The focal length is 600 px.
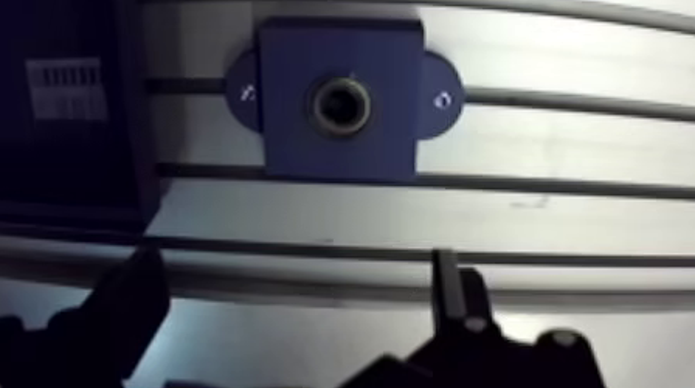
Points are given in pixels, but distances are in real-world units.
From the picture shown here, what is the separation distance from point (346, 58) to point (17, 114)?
200 mm

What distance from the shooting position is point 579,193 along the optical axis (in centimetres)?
31.8

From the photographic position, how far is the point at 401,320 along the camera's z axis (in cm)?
35.6

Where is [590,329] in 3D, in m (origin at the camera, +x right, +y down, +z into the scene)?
(0.153, 0.087, 0.350)

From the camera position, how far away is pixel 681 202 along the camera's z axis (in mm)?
314

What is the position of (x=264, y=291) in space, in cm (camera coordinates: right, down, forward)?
(-5.1, 5.9, 36.0)

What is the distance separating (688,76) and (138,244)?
1.107 feet

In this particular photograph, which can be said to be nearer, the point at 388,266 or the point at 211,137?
the point at 211,137

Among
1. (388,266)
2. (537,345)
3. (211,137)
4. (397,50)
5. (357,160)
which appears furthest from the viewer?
(388,266)

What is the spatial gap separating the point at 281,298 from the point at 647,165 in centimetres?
22.9

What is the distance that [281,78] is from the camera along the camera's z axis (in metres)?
0.271

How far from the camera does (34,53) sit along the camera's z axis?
0.291m

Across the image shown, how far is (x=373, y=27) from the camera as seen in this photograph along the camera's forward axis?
0.861ft

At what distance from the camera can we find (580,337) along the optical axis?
0.110 meters

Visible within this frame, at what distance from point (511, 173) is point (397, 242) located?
76 mm

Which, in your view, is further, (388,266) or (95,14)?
(388,266)

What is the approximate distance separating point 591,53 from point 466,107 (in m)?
0.071

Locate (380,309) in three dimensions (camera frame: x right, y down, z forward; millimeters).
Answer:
(20, 69, 352)

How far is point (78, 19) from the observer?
0.281m

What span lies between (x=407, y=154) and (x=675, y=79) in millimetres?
151

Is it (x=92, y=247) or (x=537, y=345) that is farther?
(x=92, y=247)

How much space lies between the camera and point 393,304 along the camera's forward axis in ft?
1.157

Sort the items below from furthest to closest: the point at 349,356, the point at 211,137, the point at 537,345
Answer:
the point at 349,356 → the point at 211,137 → the point at 537,345
